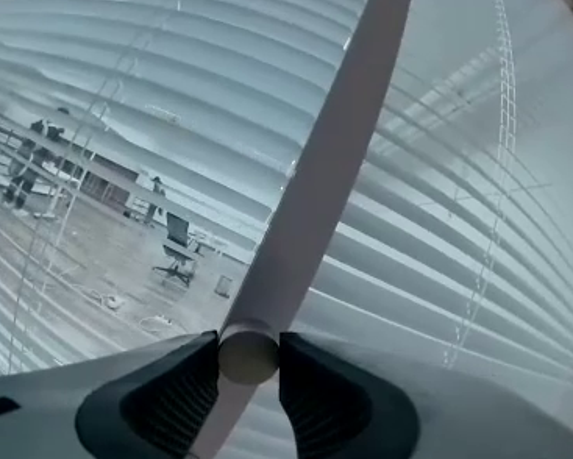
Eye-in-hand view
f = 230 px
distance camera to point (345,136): 11.7 cm.
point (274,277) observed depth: 12.6 cm.
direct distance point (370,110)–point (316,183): 5.3 cm.
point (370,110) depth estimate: 12.1 cm.
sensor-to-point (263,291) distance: 12.4 cm.
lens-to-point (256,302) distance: 12.4 cm.
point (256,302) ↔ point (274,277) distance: 1.6 cm.
